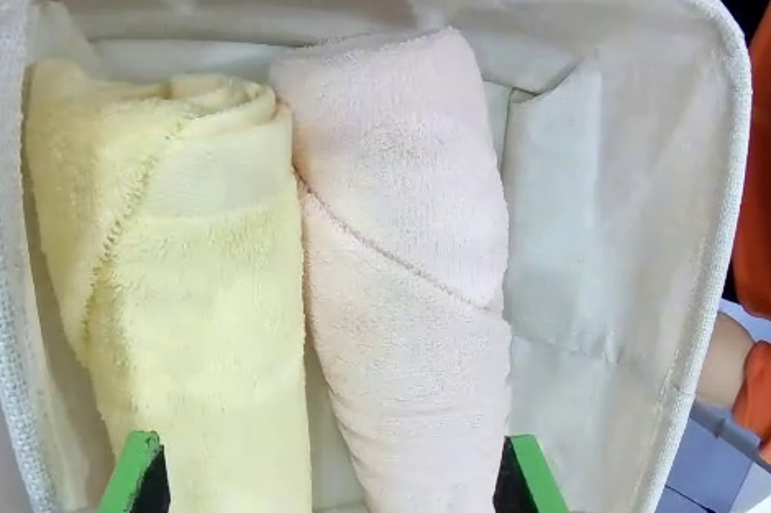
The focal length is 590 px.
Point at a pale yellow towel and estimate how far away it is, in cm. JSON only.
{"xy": [166, 184], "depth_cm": 14.3}
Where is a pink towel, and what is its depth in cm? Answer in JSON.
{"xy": [396, 153], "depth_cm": 17.7}
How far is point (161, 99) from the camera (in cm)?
14.8
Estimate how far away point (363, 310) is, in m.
0.200
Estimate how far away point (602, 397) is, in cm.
24.2
